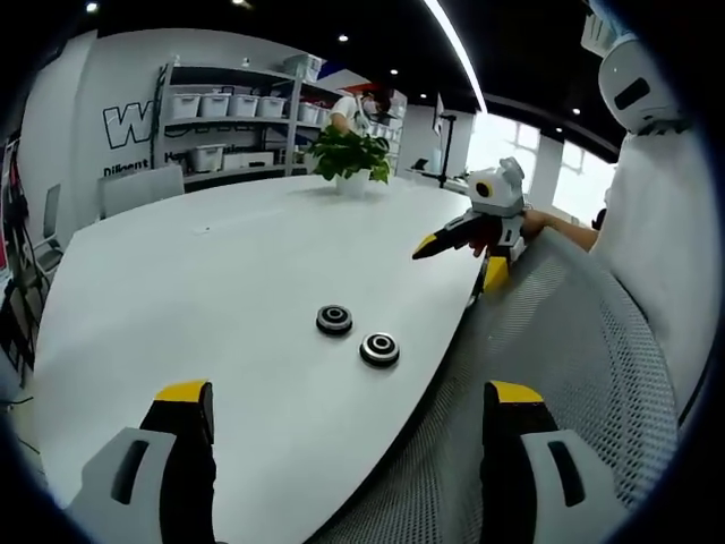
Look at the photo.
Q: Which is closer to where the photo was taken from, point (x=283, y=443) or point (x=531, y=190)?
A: I'd say point (x=283, y=443).
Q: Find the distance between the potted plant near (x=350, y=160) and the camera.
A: Roughly 88.9 centimeters.
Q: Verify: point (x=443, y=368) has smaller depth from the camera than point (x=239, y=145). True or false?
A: True
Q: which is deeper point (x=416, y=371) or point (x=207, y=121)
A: Point (x=207, y=121) is the farther one.
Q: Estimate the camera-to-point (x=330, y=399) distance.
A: Roughly 20.8 centimeters from the viewpoint.
